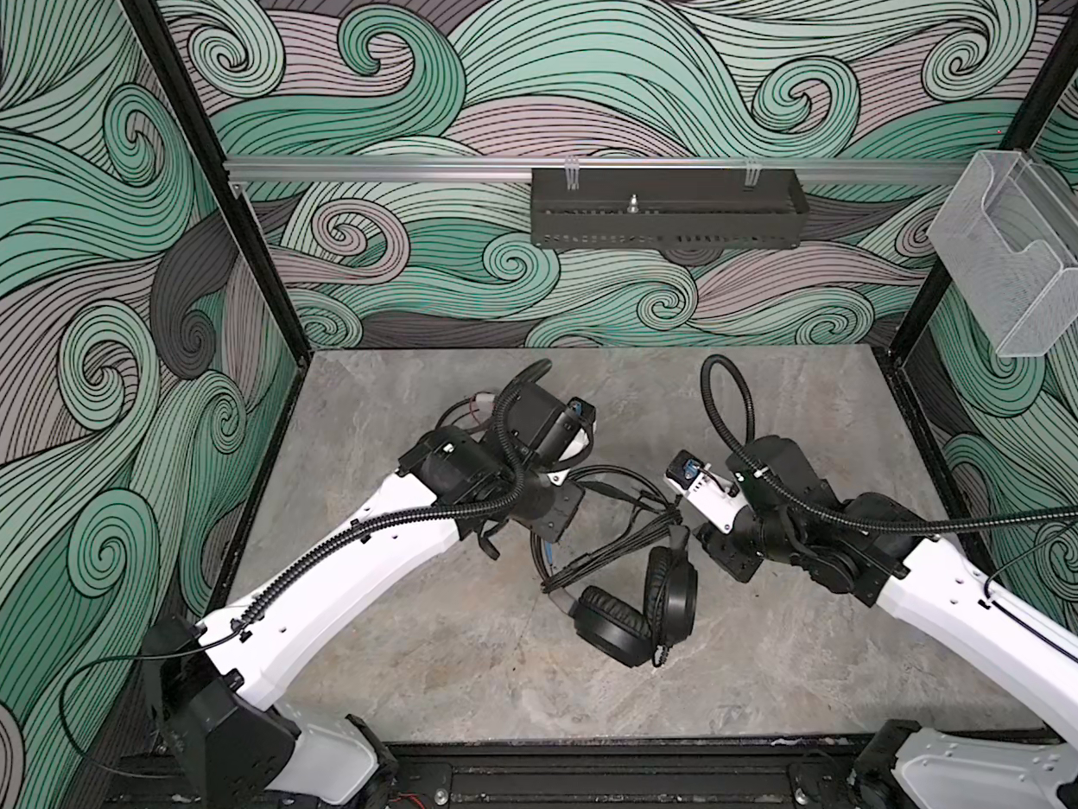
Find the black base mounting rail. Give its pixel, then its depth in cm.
(607, 802), 76.1 cm
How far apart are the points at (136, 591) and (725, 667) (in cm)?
78.0
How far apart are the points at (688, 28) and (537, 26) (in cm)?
20.3
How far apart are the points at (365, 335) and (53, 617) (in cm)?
69.9
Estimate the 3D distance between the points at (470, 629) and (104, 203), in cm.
71.5
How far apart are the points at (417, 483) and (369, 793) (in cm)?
37.9
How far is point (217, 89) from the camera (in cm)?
90.0
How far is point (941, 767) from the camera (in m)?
0.589
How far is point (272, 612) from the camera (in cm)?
42.6
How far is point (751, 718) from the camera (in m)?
0.811
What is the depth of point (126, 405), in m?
0.802
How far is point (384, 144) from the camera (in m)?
0.970
